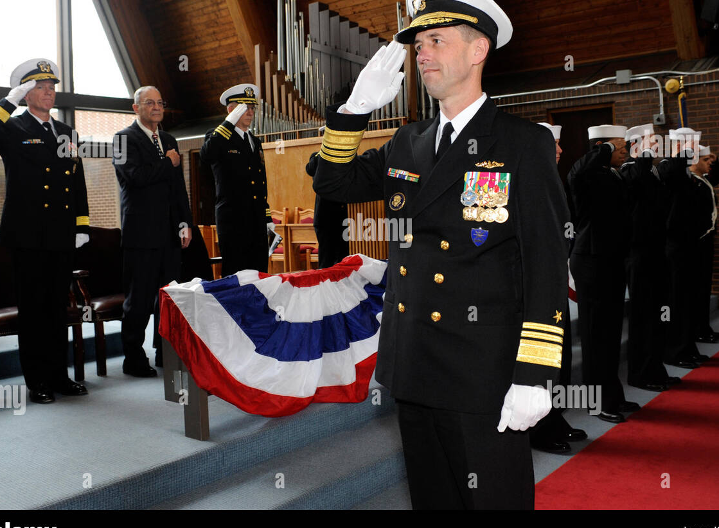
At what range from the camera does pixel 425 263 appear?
1429mm

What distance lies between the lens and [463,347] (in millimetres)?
1393

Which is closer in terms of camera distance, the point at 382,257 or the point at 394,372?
the point at 394,372

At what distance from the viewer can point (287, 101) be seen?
281 inches

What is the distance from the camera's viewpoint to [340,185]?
60.9 inches

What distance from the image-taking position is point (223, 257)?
4.37 m

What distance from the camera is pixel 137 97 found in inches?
149

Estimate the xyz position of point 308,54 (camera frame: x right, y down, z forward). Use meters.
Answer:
(-0.54, -2.21, 7.20)

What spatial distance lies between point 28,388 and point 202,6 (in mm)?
8108

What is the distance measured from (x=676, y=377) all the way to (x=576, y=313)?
4.31 ft

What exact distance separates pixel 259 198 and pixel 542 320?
10.9 ft

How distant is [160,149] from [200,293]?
1.36 meters

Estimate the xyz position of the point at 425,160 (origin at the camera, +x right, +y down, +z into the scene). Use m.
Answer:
(0.14, -0.22, 1.47)

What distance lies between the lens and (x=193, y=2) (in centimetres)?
1020

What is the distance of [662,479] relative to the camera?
293 cm

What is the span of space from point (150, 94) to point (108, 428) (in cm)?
181

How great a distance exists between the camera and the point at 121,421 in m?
3.00

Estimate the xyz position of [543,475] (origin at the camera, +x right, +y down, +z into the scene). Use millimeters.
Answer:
(824, 946, 3037)

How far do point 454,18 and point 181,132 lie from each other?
10.4m

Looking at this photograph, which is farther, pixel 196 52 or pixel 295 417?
pixel 196 52
